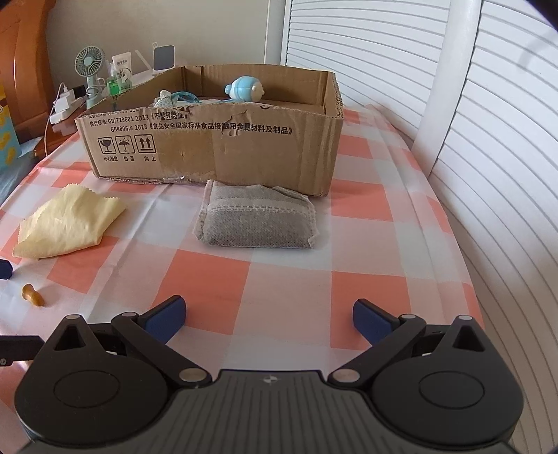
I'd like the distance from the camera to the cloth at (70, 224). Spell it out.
Seventeen centimetres.
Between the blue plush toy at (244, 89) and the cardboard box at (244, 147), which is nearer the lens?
The cardboard box.
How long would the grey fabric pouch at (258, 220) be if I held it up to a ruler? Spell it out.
Nine centimetres.
